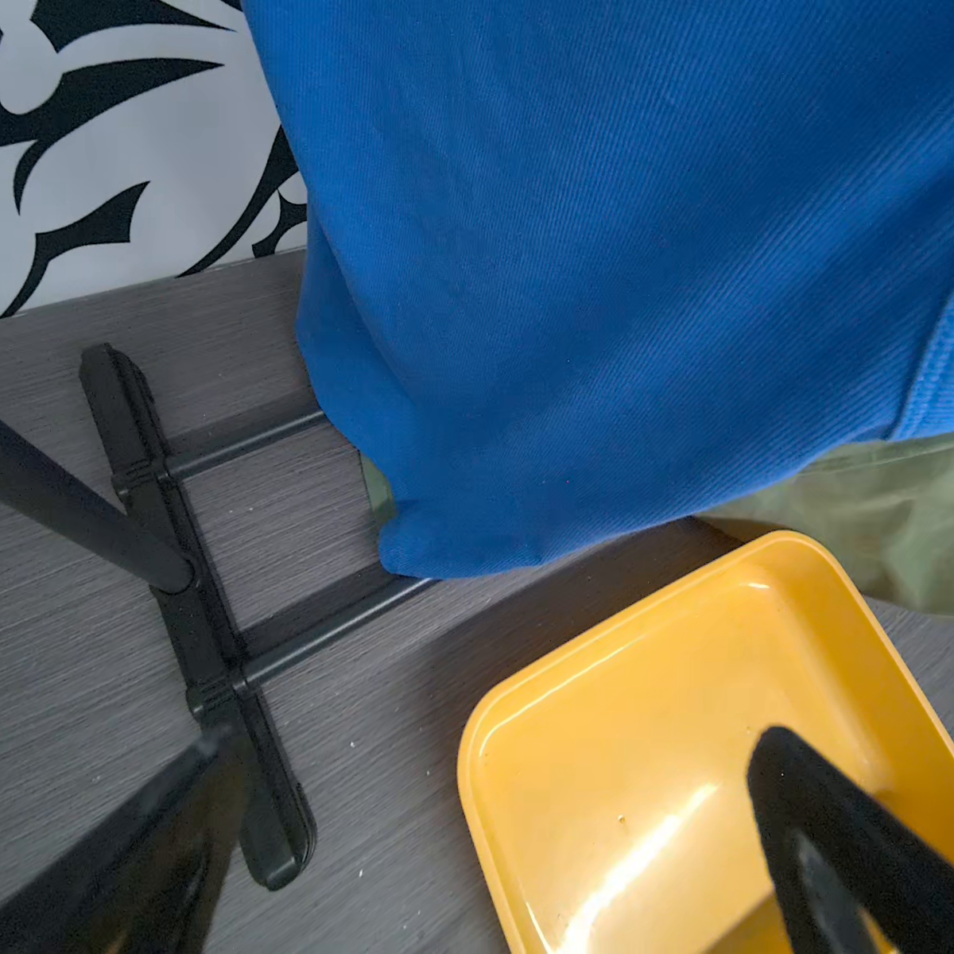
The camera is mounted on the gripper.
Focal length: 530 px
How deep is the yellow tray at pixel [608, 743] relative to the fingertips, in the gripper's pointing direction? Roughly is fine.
Moving straight along its axis, the tool tip reaches the level of the yellow tray after 0.21 m.
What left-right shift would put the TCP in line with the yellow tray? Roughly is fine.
The sideways correction needed to align the end effector with the yellow tray is 0.09 m to the right.
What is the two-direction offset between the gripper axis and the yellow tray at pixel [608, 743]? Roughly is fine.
Aligning the claw with the yellow tray at pixel [608, 743] in the gripper's frame takes 0.09 m to the right and 0.28 m down.
